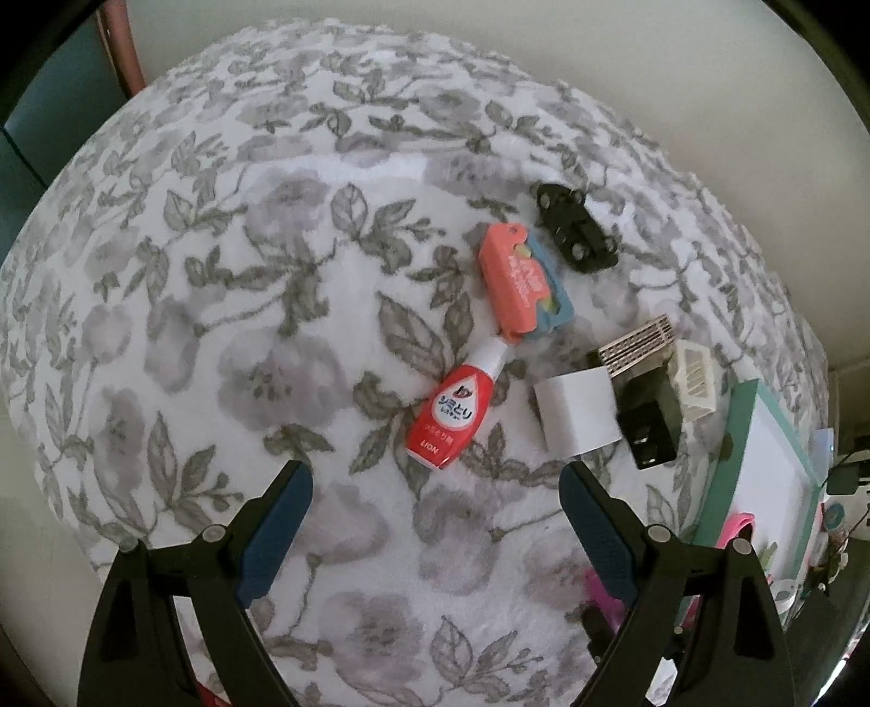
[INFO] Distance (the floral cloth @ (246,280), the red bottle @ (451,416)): 0.14 m
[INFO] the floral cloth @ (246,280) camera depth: 0.17 m
